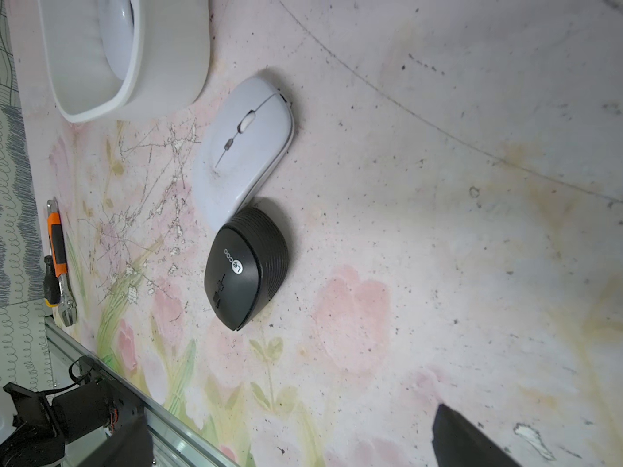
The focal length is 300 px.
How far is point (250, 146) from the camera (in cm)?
19.2
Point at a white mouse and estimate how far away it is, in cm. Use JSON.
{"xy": [251, 129], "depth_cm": 19.0}
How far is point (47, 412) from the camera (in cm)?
39.5
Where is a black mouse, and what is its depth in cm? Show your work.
Position in the image: (248, 255)
Opposite edges: (215, 238), (272, 296)
Apparent size = √((272 − 215)² + (296 − 238)²) = 81 px
True size ≈ 5.7 cm
Distance from the camera = focal length × true size ÷ apparent size = 300 × 5.7 ÷ 81 = 21.1 cm
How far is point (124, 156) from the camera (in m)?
0.34
